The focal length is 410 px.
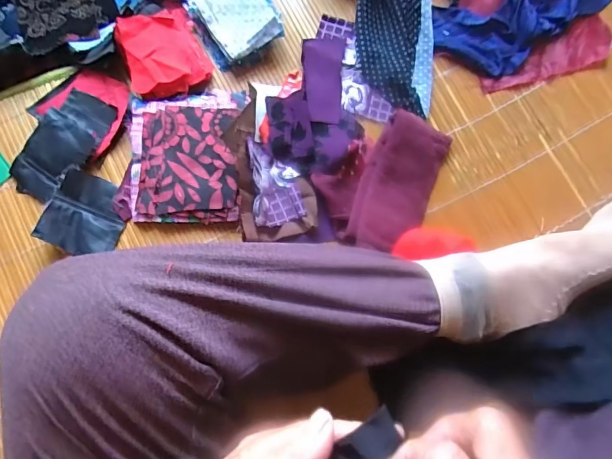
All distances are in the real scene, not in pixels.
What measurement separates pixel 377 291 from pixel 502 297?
0.392 feet

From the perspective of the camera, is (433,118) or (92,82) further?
(433,118)

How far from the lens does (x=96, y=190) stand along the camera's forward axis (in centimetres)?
38.7

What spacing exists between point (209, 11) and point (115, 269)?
12.10 inches

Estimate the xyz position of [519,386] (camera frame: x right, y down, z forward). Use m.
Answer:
(0.191, 0.141, 0.381)

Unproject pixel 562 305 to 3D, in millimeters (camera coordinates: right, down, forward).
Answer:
(222, 66, 370)

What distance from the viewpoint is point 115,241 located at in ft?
1.257

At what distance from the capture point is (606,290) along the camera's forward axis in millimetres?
378

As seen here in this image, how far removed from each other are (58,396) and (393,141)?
0.342 meters

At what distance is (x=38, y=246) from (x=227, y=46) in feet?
0.880

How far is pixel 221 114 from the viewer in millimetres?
399

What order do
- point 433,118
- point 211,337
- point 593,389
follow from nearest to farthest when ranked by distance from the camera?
point 211,337 < point 593,389 < point 433,118

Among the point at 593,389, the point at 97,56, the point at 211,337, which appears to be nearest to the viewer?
the point at 211,337

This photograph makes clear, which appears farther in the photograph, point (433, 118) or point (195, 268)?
point (433, 118)

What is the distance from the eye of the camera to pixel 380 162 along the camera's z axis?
16.43 inches

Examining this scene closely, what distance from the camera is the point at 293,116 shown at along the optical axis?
1.339ft

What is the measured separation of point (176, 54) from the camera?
1.306ft

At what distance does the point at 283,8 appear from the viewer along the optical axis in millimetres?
439

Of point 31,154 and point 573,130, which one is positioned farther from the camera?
point 573,130

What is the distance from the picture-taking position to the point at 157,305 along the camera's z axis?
238mm

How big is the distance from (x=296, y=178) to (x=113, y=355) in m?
0.242

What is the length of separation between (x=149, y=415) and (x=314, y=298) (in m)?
0.127

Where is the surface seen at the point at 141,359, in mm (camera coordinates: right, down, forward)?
(-92, 73, 228)
